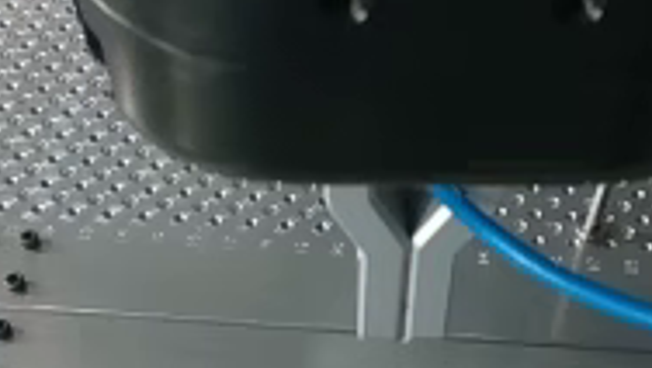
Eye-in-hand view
Prompt: So how far away from us is point column 161, row 251 in this picture (centimeters)? Return JSON.
Response: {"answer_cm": 57.1}

Prompt: the depth at point column 147, row 310 (centimeters)? Return JSON.
Response: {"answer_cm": 54.3}

Prompt: Check whether the distance from the camera to point column 50, row 345 is below 80 centimeters. Return JSON.
Response: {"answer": true}

Prompt: Give me the range from the camera to point column 53, row 203. (in centimeters) Return JSON.
Response: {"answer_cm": 59.4}

Prompt: Check: point column 487, row 258 nearer than 20 centimeters to camera? Return JSON.
Response: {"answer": false}

Prompt: I'm checking: point column 91, row 262 further than 34 centimeters from the camera? Return JSON.
Response: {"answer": true}

